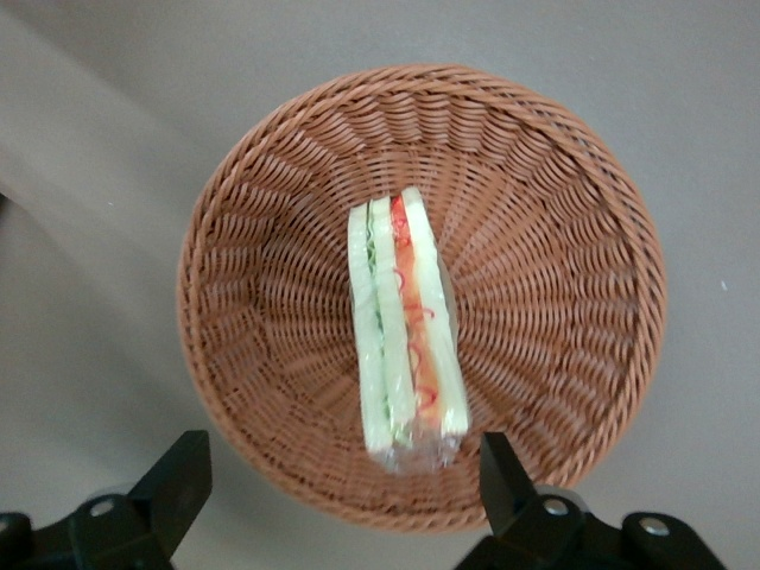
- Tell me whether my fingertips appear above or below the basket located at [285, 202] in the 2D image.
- Below.
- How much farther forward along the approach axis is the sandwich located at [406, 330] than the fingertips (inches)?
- 3.0 in.
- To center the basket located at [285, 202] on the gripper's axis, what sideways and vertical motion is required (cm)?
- Left: 5.3 cm / up: 8.6 cm.
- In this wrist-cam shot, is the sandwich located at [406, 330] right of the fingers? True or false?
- True.
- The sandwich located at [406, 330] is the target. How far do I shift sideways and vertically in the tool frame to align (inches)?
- Right: 1.0 in / up: 0.8 in.
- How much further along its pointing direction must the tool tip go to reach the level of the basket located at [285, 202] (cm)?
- 16.4 cm.
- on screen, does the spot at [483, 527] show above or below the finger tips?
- Below.
